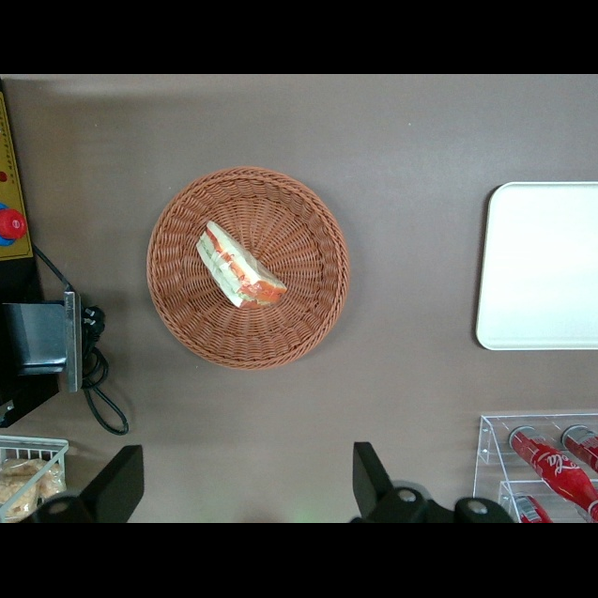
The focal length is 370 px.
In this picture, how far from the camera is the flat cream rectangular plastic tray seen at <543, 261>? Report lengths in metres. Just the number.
0.572
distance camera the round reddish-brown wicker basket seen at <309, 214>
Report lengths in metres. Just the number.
0.528
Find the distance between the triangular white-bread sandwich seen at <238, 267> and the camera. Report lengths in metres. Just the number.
0.468
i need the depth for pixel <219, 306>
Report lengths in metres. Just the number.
0.581
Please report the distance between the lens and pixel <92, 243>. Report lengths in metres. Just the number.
0.575
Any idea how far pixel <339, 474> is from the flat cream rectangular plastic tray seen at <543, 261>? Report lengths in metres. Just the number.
0.500
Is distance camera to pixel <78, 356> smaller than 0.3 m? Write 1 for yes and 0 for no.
0
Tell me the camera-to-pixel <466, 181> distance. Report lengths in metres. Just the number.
0.552
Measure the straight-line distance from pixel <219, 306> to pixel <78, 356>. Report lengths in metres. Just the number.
0.217
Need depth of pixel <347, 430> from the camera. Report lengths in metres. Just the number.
0.639
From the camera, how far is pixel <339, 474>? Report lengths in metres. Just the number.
0.657
